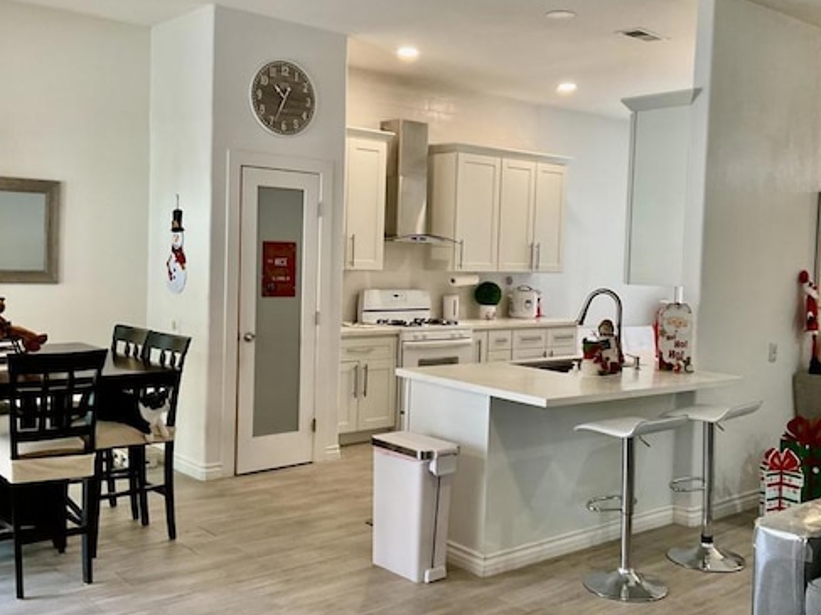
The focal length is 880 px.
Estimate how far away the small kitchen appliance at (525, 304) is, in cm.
799.2
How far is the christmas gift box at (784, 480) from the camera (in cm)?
457.4
